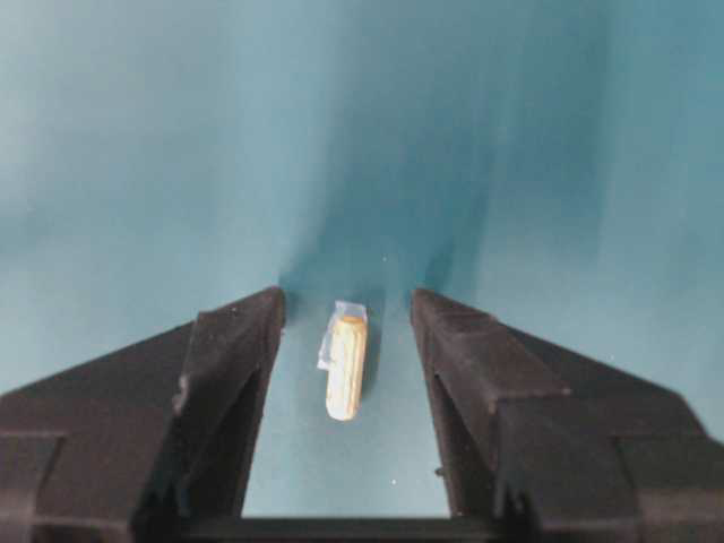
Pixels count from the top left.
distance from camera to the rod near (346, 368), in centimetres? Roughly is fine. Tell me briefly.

18 cm.

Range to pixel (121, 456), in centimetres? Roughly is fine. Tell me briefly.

Its depth is about 8 cm.

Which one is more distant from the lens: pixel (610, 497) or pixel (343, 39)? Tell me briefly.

Pixel (343, 39).

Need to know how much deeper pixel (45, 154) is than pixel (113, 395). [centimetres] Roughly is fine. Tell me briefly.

My estimate is 9 cm.

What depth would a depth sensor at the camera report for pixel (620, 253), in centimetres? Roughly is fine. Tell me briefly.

Looks like 18 cm.

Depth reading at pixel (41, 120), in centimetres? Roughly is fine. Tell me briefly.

Looks like 18 cm.

